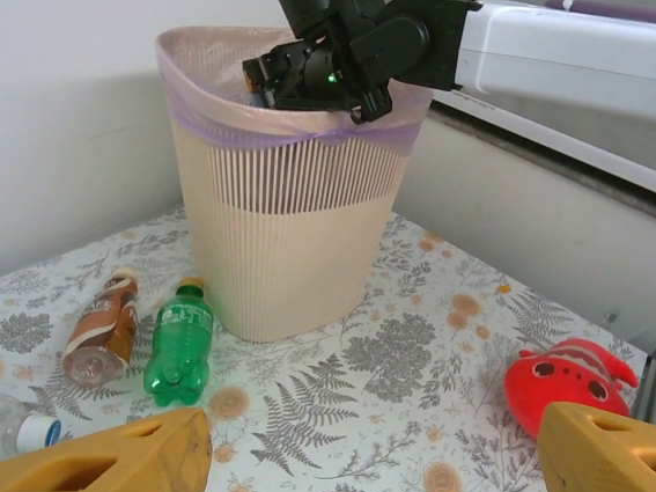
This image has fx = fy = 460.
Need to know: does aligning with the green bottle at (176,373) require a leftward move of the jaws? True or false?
true
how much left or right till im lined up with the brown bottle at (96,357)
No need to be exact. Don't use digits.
left: eleven inches
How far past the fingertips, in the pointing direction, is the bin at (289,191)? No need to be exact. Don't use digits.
thirteen inches
